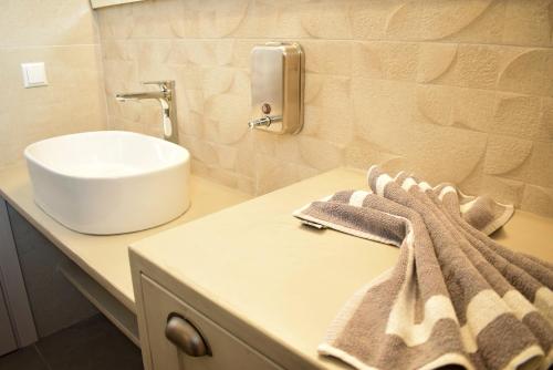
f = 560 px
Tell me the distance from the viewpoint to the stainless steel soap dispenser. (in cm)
119.2 cm

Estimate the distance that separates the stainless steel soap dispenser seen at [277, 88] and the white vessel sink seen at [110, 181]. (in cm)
39.9 cm

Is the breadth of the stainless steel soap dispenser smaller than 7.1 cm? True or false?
False

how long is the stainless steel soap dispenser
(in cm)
19.3 cm

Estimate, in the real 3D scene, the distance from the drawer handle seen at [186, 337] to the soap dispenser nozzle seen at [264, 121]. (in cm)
56.3 cm

